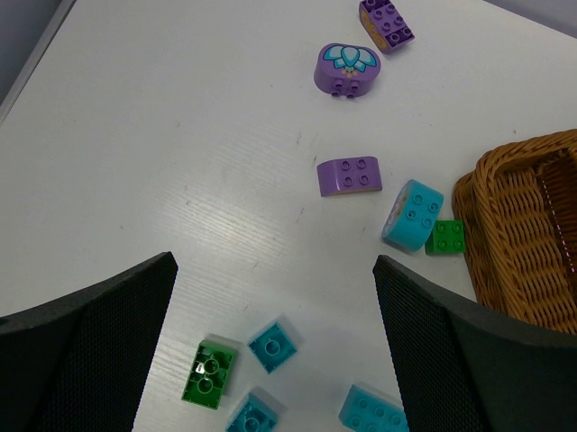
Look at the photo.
Seen from in front of a backlit sign showing this photo, does the green lego at <213, 362> appear to the right or left of the rounded teal lego at <417, 206>?
[A] left
[B] right
[A] left
Should a person facing the camera turn right to look at the rounded teal lego at <417, 206>?
[A] no
[B] yes
[A] no
A guess about which side of the green lego at <213, 362> the purple brick at <352, 175> is on turned out correct. Which side was guessed, right or left?
[A] left
[B] right
[B] right
